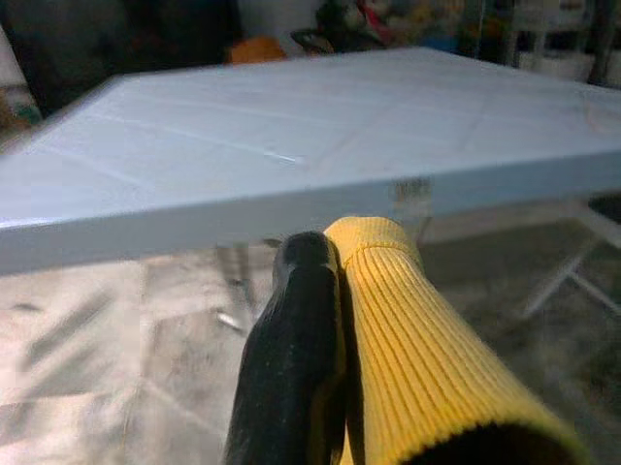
is pixel 161,392 more distant from the lens than the ribbed yellow cuff seen at 408,329 Answer: Yes.
What's the spatial distance between the ribbed yellow cuff seen at 408,329 and pixel 392,163? Tell me briefly. Answer: About 12 inches, straight-line.
Which would the camera see as farther away: pixel 524,185 or pixel 196,443? Tell me briefly. Answer: Looks like pixel 196,443.
what depth is pixel 298,159 at
Tell me briefly. Answer: 14 inches or so.
Which lies at the greater depth: pixel 147,371 or pixel 392,163? Answer in a sentence. Answer: Pixel 147,371 is farther.
